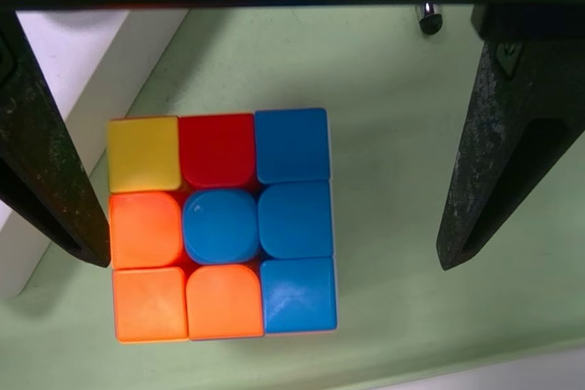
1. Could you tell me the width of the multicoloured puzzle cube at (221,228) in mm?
55
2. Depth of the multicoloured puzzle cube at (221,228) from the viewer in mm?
108
